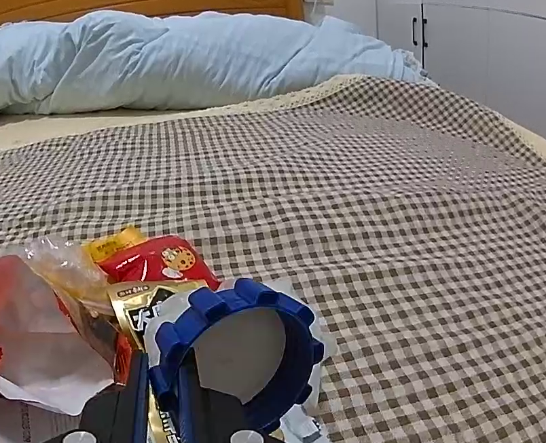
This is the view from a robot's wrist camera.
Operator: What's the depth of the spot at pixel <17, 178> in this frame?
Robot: That's 50.8 centimetres.
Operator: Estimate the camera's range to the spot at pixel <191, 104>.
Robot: Depth: 79.8 centimetres.
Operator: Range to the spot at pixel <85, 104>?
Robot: Roughly 81.8 centimetres from the viewpoint.
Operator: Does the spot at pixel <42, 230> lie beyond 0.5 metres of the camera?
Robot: no
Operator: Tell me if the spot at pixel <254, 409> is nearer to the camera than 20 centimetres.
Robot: yes
